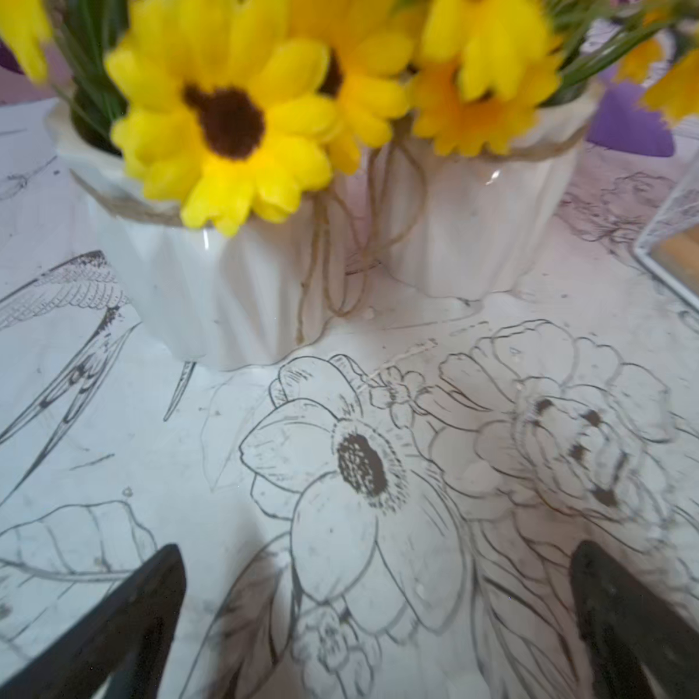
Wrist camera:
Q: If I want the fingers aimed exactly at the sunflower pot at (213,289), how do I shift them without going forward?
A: 5.1 cm left, 4.8 cm up
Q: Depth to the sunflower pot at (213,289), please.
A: 12.1 cm
